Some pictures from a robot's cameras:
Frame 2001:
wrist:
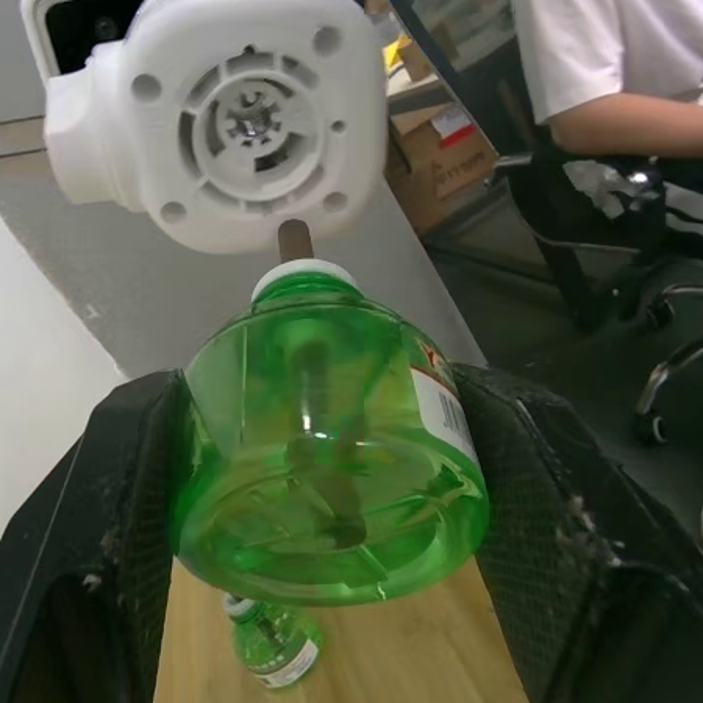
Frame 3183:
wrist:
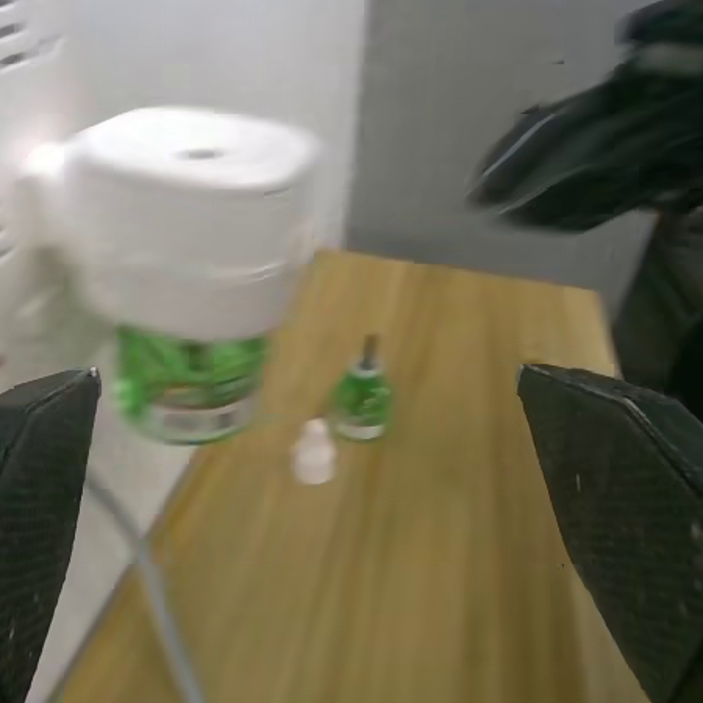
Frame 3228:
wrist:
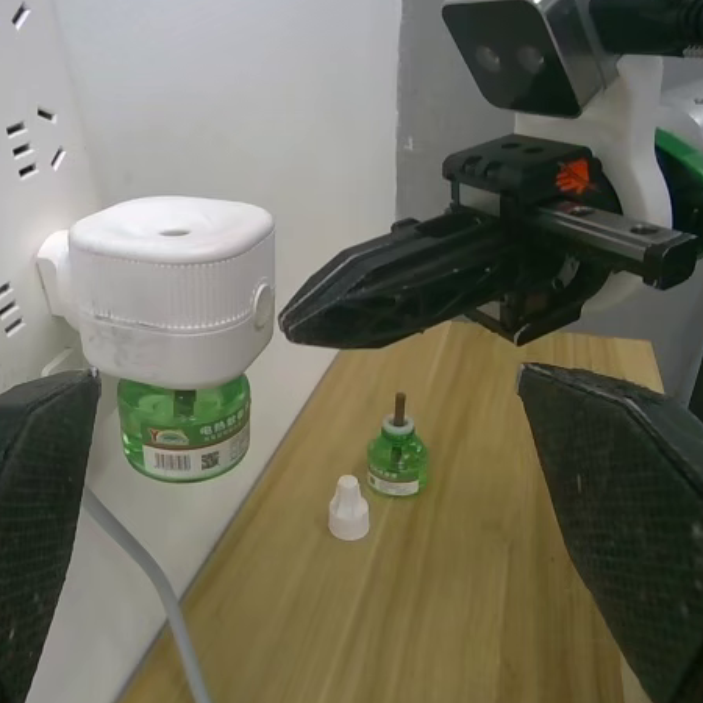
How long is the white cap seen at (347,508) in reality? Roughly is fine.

4 cm

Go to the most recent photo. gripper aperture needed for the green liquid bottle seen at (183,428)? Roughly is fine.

4 cm

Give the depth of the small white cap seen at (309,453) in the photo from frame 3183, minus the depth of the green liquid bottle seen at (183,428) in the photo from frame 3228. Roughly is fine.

21 cm

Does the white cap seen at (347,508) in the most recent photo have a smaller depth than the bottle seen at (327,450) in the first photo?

no

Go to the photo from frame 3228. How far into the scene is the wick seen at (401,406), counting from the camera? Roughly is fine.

41 cm

